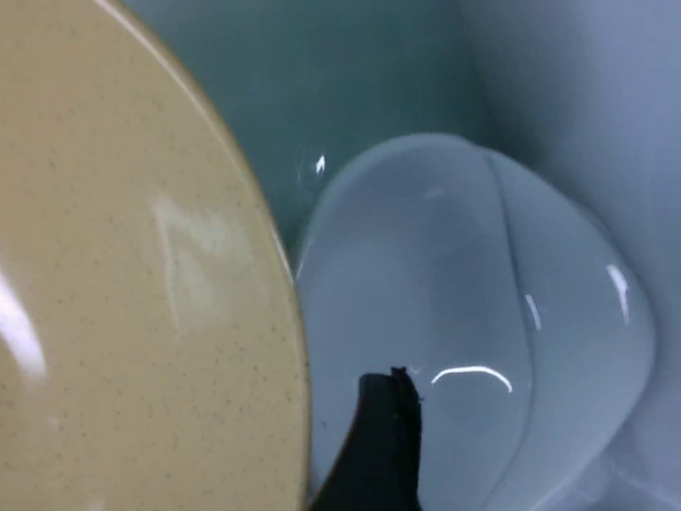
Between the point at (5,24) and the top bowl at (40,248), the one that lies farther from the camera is the top bowl at (40,248).
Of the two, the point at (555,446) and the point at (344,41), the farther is the point at (344,41).
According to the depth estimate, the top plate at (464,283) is 25.4 cm from the camera.
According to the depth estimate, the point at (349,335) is 23.8 cm from the camera.
